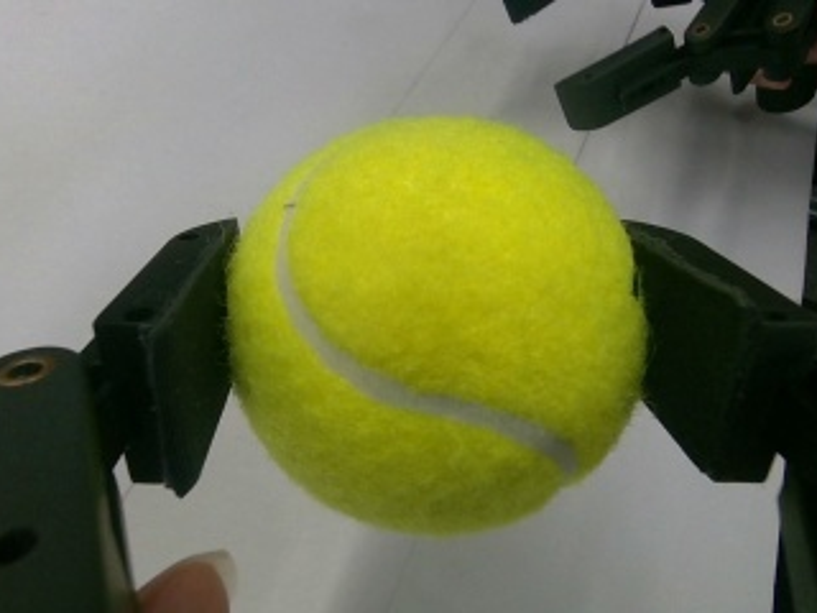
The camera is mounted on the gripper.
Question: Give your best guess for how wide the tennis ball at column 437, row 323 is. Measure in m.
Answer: about 0.070 m

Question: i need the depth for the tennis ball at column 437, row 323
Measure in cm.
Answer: about 7.9 cm

